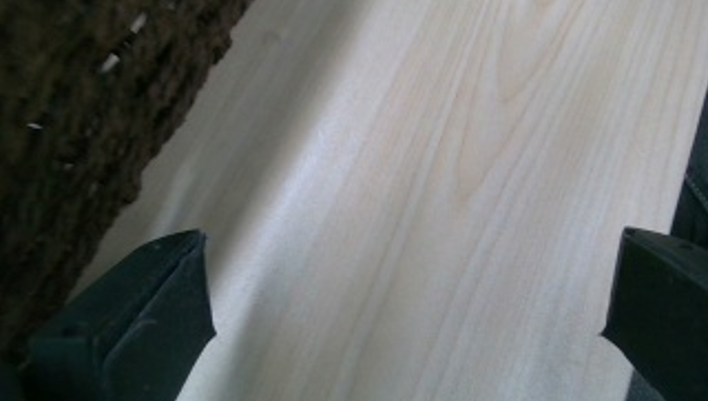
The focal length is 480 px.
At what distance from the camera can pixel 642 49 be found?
0.181 metres

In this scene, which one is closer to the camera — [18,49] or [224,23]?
[18,49]

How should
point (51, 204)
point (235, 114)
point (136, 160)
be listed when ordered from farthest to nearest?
point (235, 114)
point (136, 160)
point (51, 204)

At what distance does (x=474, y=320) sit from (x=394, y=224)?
0.125 feet

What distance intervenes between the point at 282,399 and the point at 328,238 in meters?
0.048

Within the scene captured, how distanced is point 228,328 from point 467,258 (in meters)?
0.075

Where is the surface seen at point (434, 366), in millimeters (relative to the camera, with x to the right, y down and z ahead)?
(24, 49, 140)

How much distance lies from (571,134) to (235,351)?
0.132m

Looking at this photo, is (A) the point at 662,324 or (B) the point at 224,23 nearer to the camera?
(A) the point at 662,324

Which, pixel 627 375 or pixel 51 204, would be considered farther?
pixel 627 375

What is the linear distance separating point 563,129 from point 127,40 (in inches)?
5.40

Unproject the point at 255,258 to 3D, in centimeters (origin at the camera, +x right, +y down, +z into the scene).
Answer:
(-2.9, 1.7, 14.1)

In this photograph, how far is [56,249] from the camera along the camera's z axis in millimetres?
115

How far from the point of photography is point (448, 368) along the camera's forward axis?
5.52 inches

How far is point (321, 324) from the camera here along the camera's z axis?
13.9cm

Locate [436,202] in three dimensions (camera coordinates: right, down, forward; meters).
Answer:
(0.027, 0.001, 0.154)

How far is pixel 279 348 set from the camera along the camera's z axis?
13.5 cm

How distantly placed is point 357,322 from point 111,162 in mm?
79

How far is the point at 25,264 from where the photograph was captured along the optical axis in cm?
10.7

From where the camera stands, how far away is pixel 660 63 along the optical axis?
181mm

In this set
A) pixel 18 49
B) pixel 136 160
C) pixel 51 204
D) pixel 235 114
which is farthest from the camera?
pixel 235 114

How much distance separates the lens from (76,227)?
11.9 centimetres

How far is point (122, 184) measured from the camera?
0.131 metres
